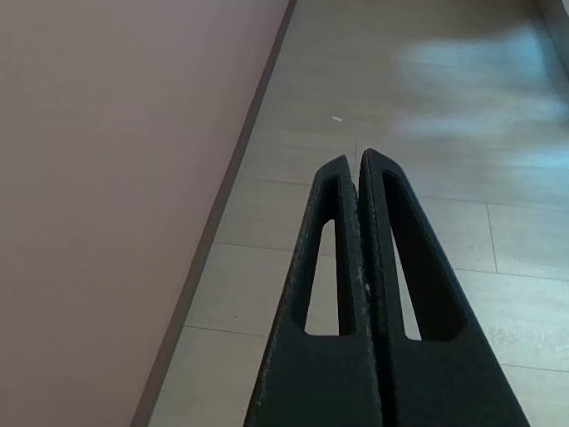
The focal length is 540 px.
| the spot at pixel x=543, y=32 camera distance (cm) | 169 |
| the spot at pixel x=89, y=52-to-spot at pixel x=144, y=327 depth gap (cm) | 23 |
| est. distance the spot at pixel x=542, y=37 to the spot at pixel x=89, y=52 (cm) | 154 |
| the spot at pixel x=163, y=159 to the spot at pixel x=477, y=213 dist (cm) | 68 |
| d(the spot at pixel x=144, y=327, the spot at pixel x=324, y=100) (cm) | 85 |
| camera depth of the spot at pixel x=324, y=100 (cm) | 144 |
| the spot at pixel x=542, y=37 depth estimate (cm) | 167 |
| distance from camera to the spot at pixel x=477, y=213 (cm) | 114 |
